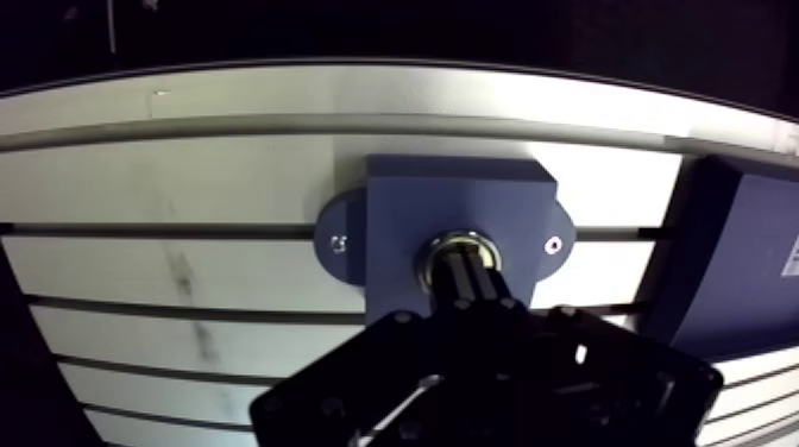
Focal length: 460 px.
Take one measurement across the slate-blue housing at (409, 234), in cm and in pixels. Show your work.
Real size ≈ 11.5 cm
Opposite edges: (314, 247), (568, 215)
Size in the image = sqrt((568 - 314)^2 + (247 - 215)^2) = 256 px
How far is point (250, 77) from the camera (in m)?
0.169
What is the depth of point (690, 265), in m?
0.198
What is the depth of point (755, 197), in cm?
19.6
